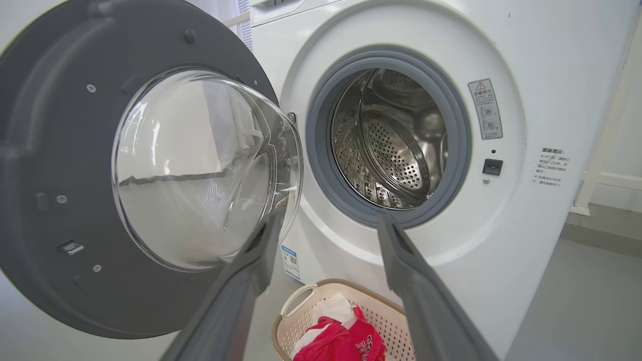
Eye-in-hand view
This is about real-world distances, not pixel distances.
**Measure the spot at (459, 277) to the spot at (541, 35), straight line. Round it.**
about 34 cm

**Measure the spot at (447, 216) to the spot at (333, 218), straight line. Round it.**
about 24 cm

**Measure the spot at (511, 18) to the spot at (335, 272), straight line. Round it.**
about 55 cm

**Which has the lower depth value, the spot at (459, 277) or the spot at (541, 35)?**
the spot at (541, 35)

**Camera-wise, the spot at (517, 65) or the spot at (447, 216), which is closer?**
the spot at (517, 65)

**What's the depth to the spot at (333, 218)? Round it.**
about 56 cm

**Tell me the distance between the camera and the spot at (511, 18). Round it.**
about 26 cm

